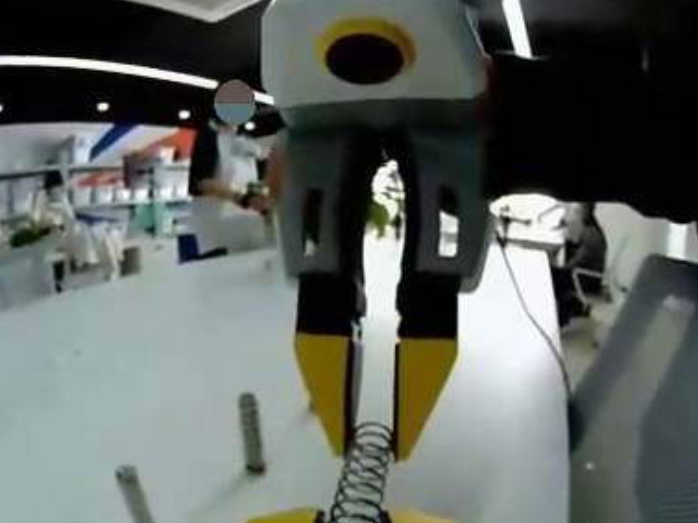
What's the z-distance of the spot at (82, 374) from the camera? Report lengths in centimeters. 38.3 centimeters.
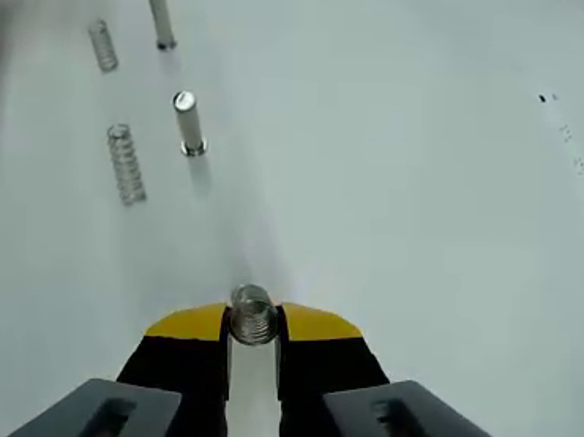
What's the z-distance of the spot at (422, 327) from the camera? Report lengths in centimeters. 20.3 centimeters.
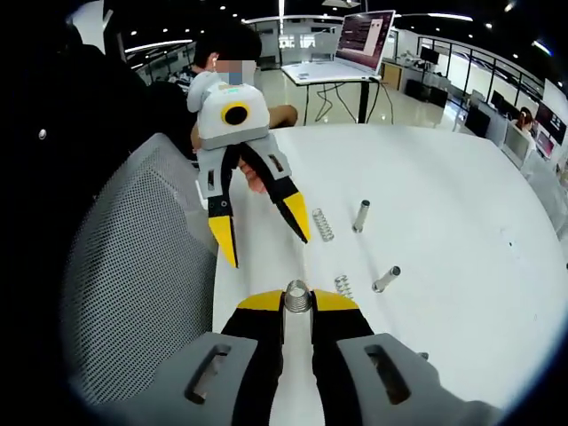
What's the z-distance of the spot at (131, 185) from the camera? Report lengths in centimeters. 17.4 centimeters.
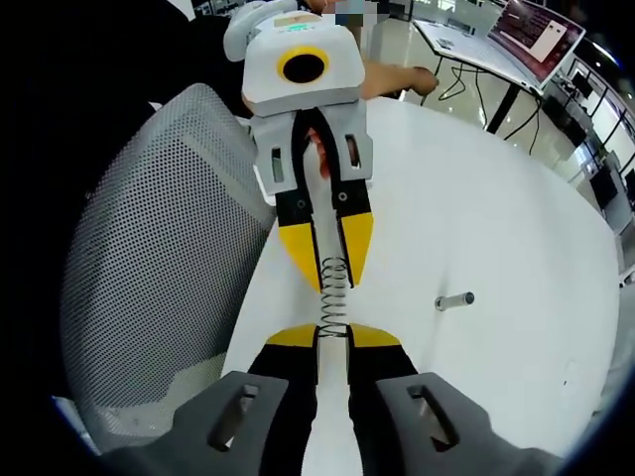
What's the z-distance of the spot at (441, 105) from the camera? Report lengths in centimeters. 103.9 centimeters.
